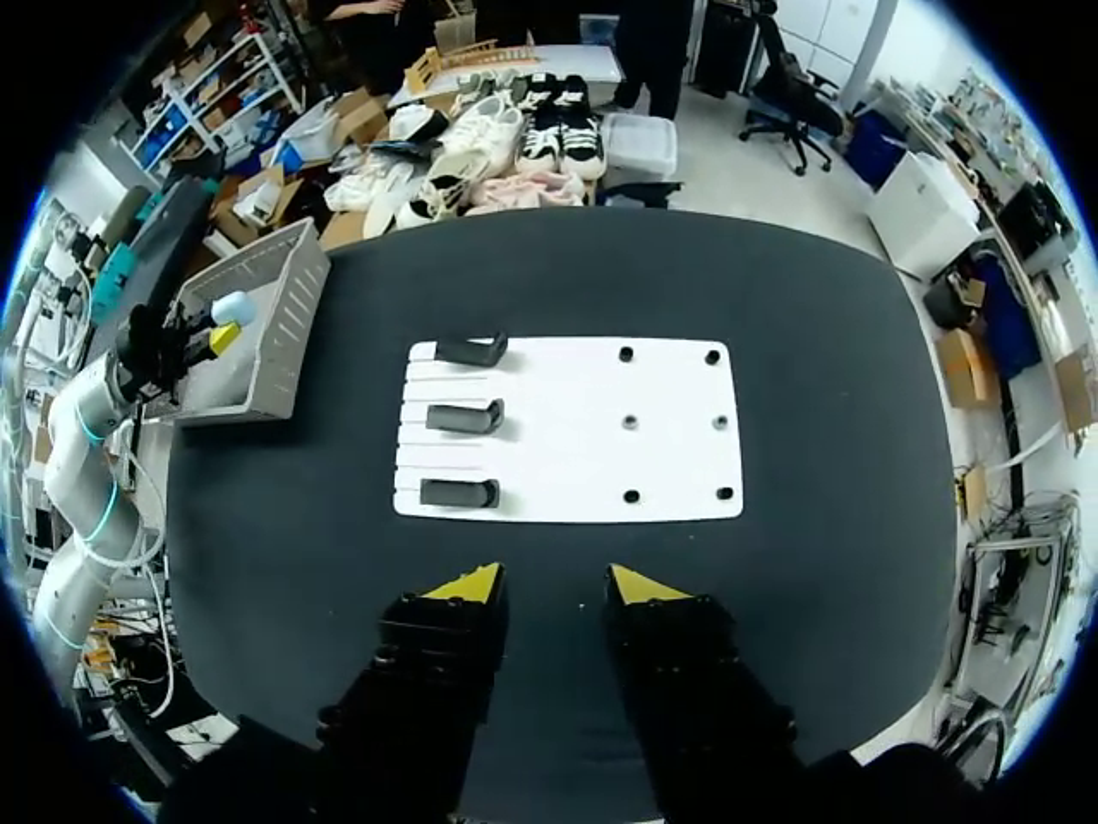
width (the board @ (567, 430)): 16.0 cm
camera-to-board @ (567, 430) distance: 29.7 cm
